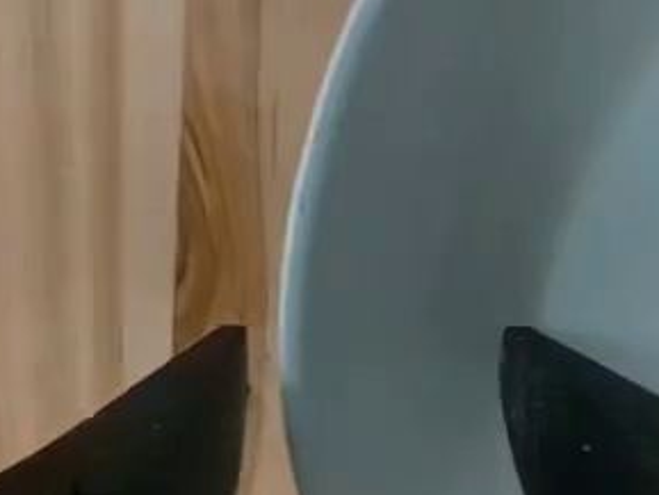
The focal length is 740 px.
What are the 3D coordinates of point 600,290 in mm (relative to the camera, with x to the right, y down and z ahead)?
(40, 6, 110)

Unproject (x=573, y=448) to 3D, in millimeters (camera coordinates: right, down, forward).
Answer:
(27, 22, 83)

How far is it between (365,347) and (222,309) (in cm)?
3.5

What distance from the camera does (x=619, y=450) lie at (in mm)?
74

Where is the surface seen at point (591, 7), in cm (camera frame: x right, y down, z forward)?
(3.2, -3.0, 9.1)

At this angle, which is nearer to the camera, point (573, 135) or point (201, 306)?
point (573, 135)

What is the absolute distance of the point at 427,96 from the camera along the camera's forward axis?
0.086 m

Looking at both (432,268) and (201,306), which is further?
(201,306)

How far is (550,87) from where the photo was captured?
0.095 m

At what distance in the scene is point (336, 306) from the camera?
9.1 cm

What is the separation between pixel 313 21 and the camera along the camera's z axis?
0.107 m

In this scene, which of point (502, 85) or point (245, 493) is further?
point (245, 493)

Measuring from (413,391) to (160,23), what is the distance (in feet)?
0.210

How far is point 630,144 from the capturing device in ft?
0.340

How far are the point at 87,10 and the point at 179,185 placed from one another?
29mm

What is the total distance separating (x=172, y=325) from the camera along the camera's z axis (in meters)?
0.124

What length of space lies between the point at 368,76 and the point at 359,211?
0.016 meters

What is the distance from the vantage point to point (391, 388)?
0.100 metres

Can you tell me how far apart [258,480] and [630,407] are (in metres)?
0.076

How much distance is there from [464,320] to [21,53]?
76 millimetres

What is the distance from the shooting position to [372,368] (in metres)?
0.097
